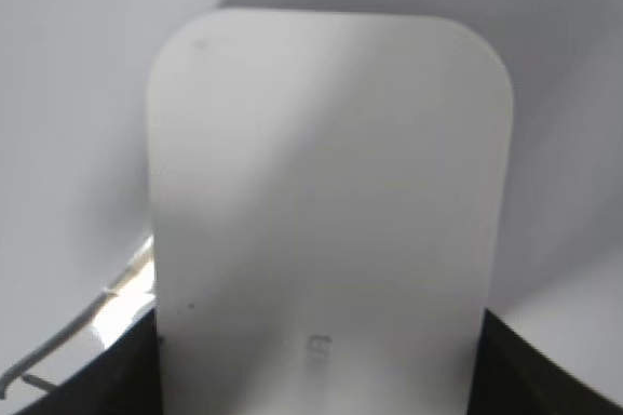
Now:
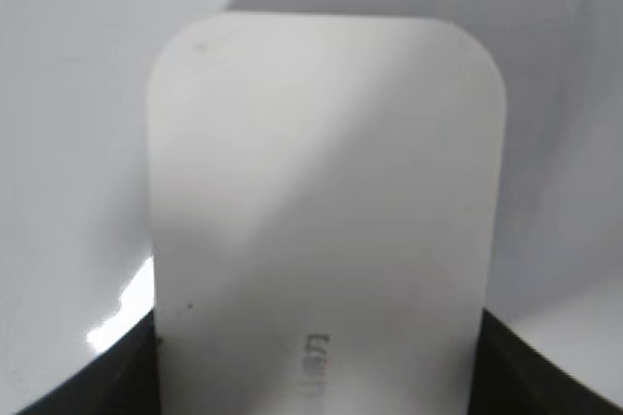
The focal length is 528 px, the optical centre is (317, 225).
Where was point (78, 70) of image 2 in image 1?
[99, 16]
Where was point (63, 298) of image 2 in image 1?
[89, 250]
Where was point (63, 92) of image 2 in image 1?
[85, 39]
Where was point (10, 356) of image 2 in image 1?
[38, 309]
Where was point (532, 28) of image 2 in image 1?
out of view
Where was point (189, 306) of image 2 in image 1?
moved
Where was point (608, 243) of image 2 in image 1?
out of view
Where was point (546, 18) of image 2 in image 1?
out of view
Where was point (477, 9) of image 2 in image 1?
out of view
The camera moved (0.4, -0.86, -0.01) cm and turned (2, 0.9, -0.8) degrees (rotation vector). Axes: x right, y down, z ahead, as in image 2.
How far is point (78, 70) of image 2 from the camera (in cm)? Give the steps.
Match in image 1: (99, 16)
Lens distortion: small
Corrected for the turn = (99, 16) rotated by (-2, -0.9, 0.8) degrees = (95, 33)
Shift in y = 33 - 70 = -37 px
Pixels from centre = 33 - 225 = -192 px
Depth = (focal length × move down - pixels from centre × move ahead) / shift = (528 × (-0.86) - (-192) × (-0.01)) / (-37) = (-454.08 - 1.92) / (-37) = -456 / (-37) = 12.3 cm
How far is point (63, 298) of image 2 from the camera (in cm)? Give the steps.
Match in image 1: (89, 250)
Lens distortion: small
Corrected for the turn = (89, 250) rotated by (-2, -0.9, 0.8) degrees = (78, 265)
Shift in y = 265 - 298 = -33 px
Pixels from centre = 265 - 225 = 40 px
Depth = (focal length × move down - pixels from centre × move ahead) / shift = (528 × (-0.86) - 40 × (-0.01)) / (-33) = (-454.08 - (-0.4)) / (-33) = -453.68 / (-33) = 13.7 cm
